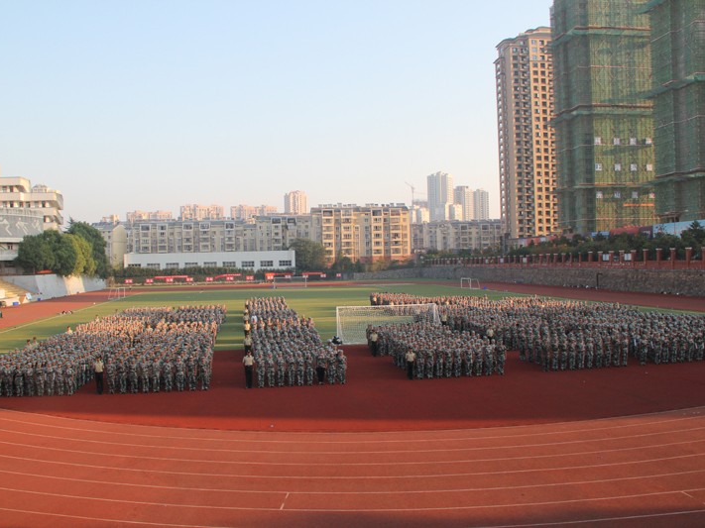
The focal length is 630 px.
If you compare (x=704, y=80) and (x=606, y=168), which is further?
(x=606, y=168)

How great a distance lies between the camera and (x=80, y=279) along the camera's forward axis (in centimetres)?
7120

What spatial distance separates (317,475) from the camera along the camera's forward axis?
9.65 metres

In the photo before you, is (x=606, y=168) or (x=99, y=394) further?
(x=606, y=168)

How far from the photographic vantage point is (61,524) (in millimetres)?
8112

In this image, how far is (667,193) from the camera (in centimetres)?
6213

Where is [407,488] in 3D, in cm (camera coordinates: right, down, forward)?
(78, 323, 905)

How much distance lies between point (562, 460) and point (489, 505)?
90.2 inches

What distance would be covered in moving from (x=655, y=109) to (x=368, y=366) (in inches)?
2195

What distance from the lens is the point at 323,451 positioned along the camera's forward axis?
428 inches

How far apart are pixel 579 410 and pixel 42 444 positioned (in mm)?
10622

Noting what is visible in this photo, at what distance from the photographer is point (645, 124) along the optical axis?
78.1m

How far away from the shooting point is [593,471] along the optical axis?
958cm

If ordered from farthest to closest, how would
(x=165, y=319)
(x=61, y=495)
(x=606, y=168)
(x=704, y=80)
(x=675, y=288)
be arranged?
1. (x=606, y=168)
2. (x=704, y=80)
3. (x=675, y=288)
4. (x=165, y=319)
5. (x=61, y=495)

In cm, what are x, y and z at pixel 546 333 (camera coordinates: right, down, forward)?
(586, 210, 1914)

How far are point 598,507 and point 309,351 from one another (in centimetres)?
1010

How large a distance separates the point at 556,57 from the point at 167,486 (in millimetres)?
78801

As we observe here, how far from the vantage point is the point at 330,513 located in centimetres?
827

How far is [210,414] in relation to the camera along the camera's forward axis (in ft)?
44.6

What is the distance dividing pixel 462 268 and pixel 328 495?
72488mm

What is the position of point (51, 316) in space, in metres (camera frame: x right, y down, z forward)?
(-18.77, 3.28, 38.91)

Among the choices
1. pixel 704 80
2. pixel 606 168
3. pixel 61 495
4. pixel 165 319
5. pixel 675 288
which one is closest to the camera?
pixel 61 495

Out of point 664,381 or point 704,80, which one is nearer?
point 664,381
